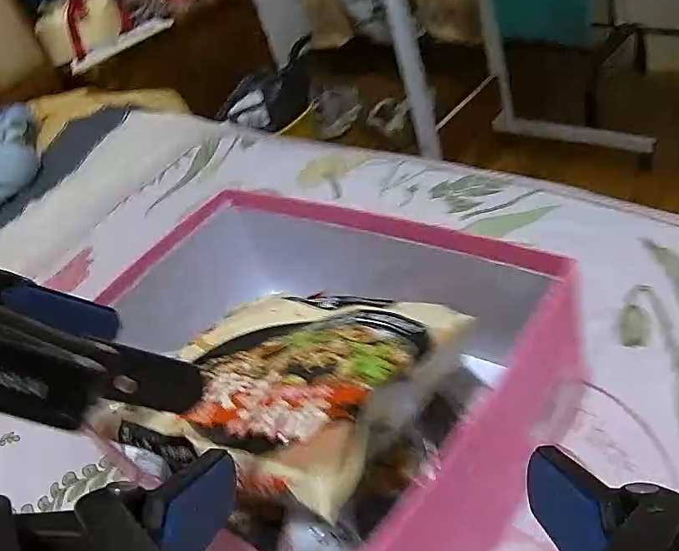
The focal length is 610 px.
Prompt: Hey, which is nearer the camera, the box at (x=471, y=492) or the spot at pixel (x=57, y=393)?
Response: That's the spot at pixel (x=57, y=393).

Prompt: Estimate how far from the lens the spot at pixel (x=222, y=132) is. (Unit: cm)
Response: Roughly 88.2 cm.

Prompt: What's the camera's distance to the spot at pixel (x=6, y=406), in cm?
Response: The camera is 14.8 cm from the spot at pixel (x=6, y=406).

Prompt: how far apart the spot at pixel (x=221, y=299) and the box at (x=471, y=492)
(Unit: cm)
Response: I'd say 30.0 cm.

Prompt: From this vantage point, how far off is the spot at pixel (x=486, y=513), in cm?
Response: About 28.0 cm.

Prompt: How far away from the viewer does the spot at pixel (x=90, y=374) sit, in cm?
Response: Depth: 16.4 cm.

